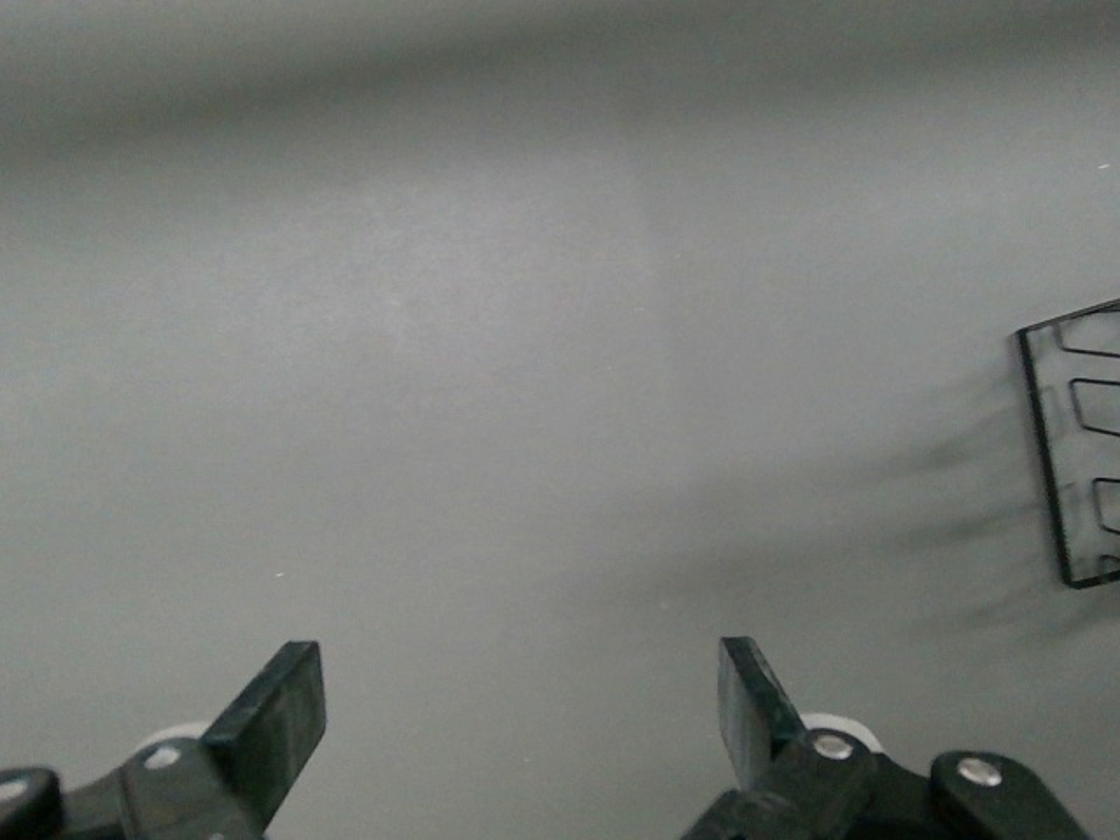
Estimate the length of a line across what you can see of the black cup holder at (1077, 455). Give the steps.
Physical size ≈ 22.8 cm
Opposite edges: (1067, 315), (1067, 585)
Size in the image = 585 - 315 = 270 px
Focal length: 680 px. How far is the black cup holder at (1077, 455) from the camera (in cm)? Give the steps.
Distance from the camera = focal length × physical size / size in the image = 680 × 22.8 / 270 = 57.4 cm
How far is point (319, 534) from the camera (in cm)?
57.5
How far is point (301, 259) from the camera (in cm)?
55.0
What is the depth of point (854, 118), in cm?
53.5
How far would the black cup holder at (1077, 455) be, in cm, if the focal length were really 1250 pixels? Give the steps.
Distance from the camera = focal length × physical size / size in the image = 1250 × 22.8 / 270 = 105.6 cm
